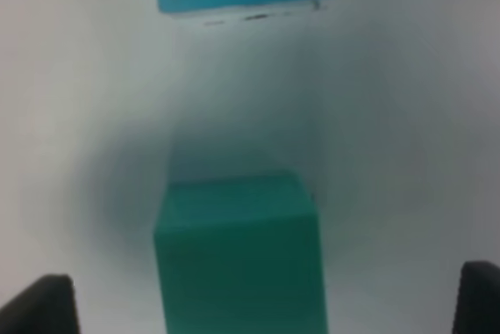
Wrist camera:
the teal-green cube near (237, 242) position wrt fingertips ... Left: 4 millimeters, up: 10 millimeters, forward: 5 millimeters.
